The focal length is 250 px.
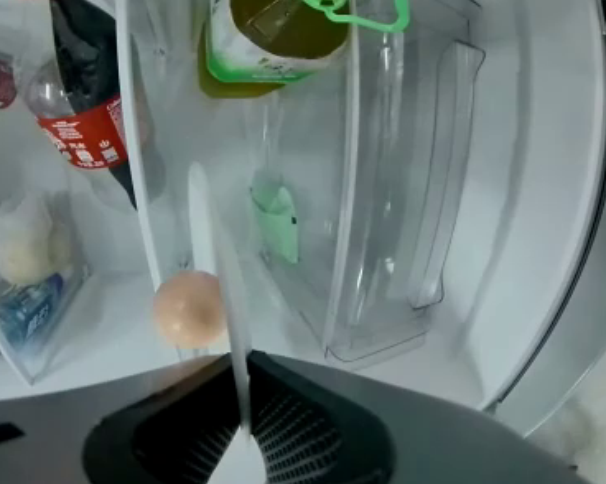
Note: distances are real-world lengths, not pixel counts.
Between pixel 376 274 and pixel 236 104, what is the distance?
360 millimetres

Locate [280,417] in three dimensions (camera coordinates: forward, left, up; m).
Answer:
(0.078, 0.005, -0.062)

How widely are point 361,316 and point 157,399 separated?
0.247m

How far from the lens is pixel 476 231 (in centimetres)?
25.6

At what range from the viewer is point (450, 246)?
0.934ft

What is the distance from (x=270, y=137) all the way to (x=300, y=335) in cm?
30.4

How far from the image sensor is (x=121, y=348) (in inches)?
10.10

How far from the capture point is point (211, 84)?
0.276 m

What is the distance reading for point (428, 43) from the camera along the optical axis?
0.177 m

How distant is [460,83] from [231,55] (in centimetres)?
20.2

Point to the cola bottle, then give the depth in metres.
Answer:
(84, 69), 0.112 metres

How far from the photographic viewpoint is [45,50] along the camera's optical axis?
88 mm

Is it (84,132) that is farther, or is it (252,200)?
(252,200)

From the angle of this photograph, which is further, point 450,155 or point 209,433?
point 450,155

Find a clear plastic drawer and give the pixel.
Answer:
(394,168)

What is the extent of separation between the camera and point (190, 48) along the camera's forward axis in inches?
11.91

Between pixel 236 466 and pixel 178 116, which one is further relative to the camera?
pixel 178 116

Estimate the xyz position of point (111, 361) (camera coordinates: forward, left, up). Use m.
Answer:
(0.234, 0.231, -0.154)

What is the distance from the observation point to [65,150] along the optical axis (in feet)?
0.511
